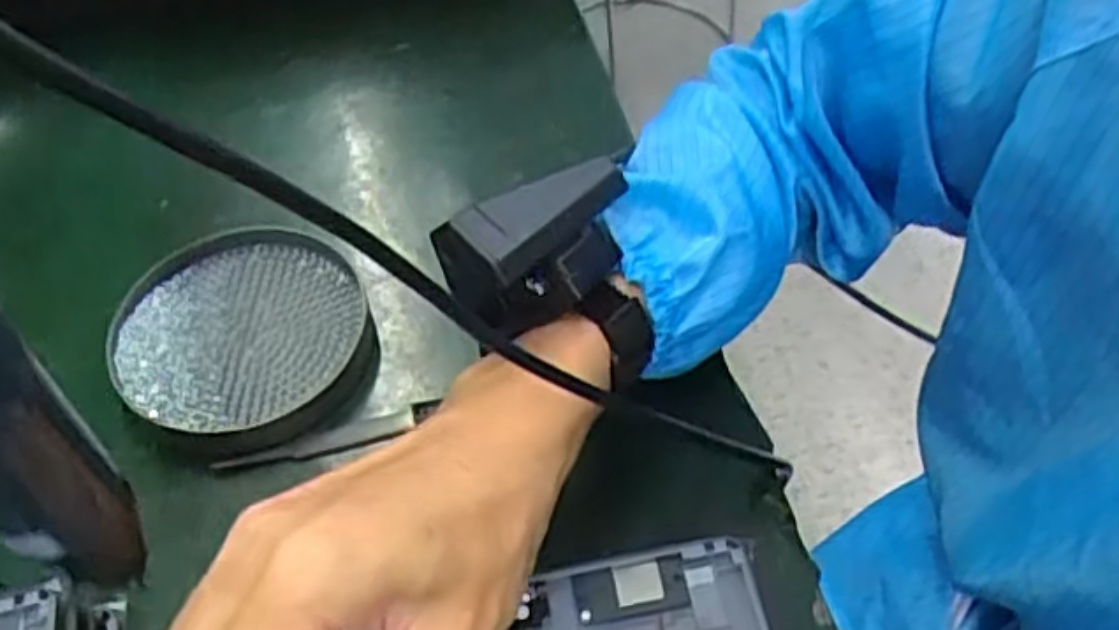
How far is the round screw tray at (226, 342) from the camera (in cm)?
45.7
